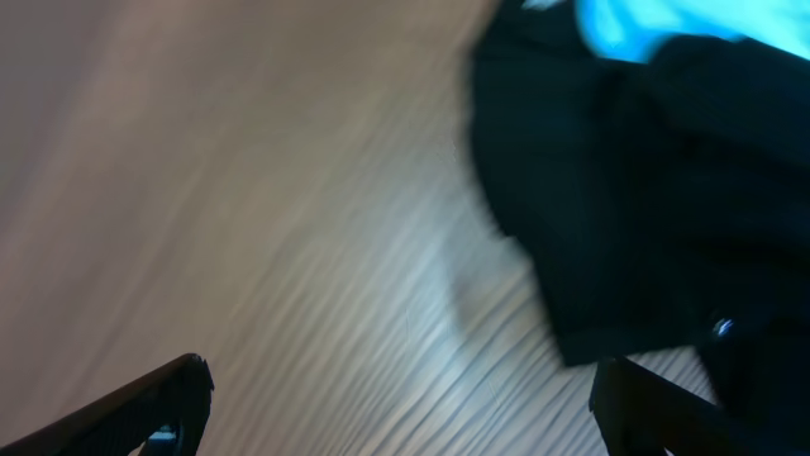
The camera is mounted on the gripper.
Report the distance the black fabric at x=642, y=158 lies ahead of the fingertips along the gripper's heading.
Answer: approximately 13.1 cm
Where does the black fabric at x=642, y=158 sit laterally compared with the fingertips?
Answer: 12.1 cm right
